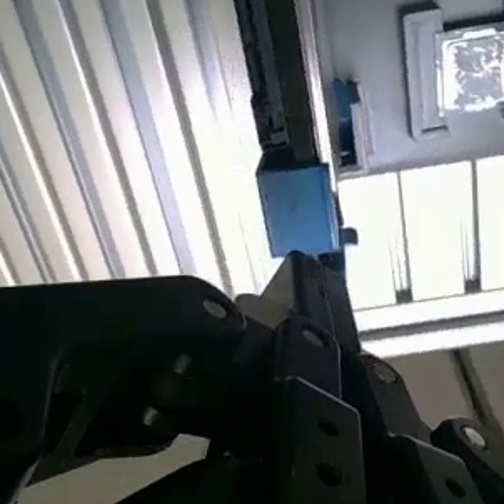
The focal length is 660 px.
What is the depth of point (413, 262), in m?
0.366
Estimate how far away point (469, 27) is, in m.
0.290
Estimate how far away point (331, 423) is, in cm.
9.3
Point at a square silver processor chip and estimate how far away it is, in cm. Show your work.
Pixel: (476, 55)
Edges: (476, 27), (481, 110)
Apparent span = sqrt((481 - 476)^2 + (110 - 27)^2) = 83 px
Actual span: about 3.6 cm
Depth = focal length * actual span / apparent span = 660 * 3.6 / 83 = 28.6 cm
